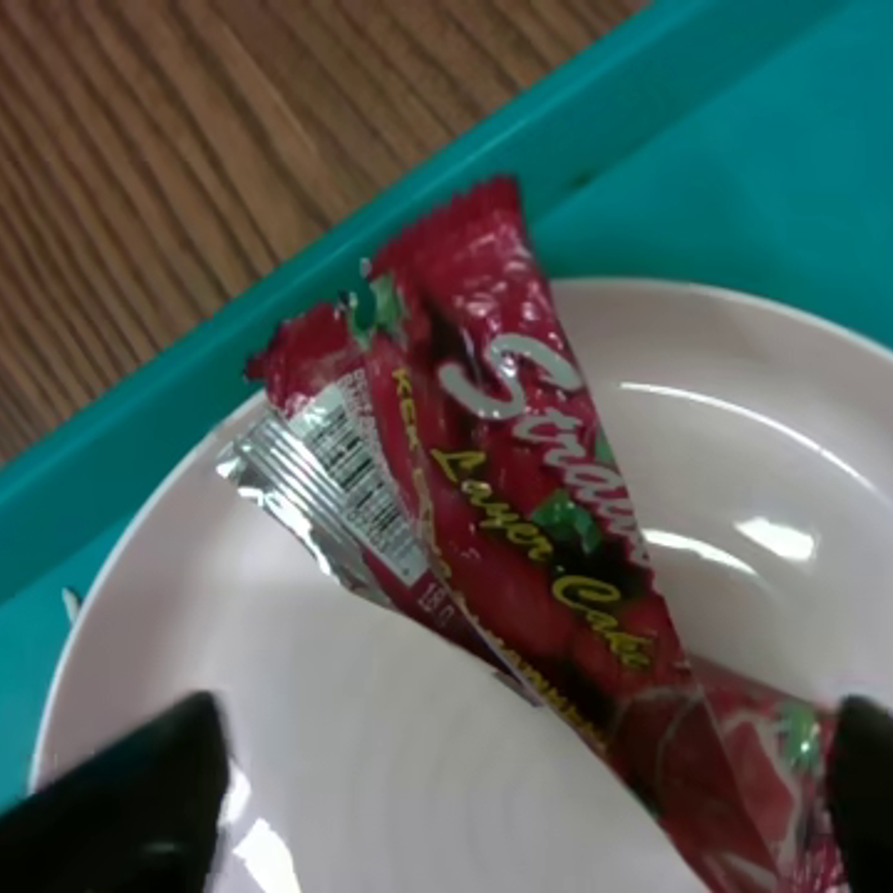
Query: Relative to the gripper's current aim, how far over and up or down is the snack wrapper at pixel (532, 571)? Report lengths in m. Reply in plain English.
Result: Translate 0.001 meters right and 0.015 meters up.
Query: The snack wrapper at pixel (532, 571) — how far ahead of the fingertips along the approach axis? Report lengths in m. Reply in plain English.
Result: 0.013 meters in the pointing direction.
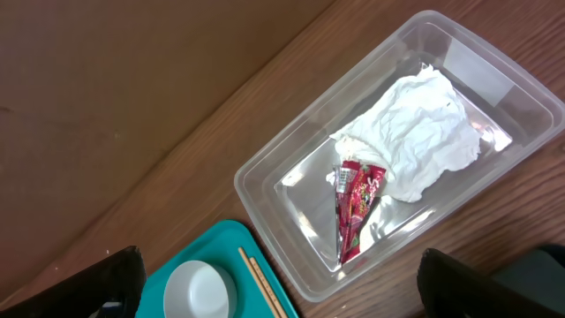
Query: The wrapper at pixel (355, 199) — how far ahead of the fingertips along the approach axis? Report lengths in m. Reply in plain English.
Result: 0.236 meters in the pointing direction.
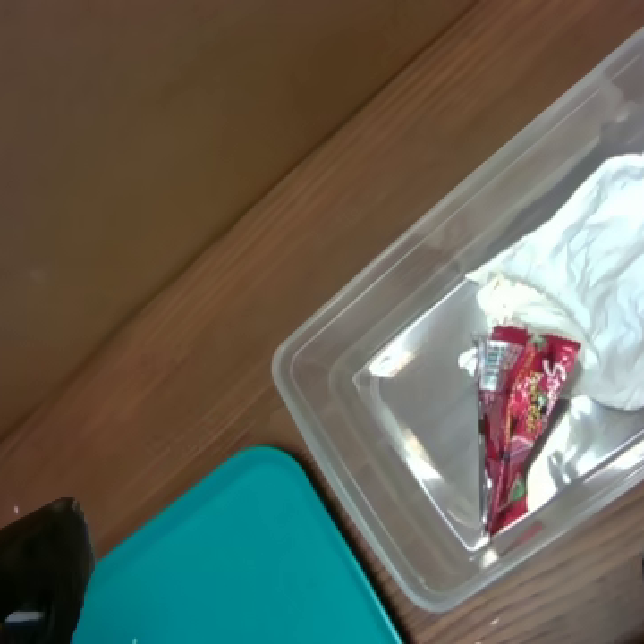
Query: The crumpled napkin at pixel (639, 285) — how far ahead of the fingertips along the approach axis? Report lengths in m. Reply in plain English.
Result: 0.275 meters in the pointing direction.
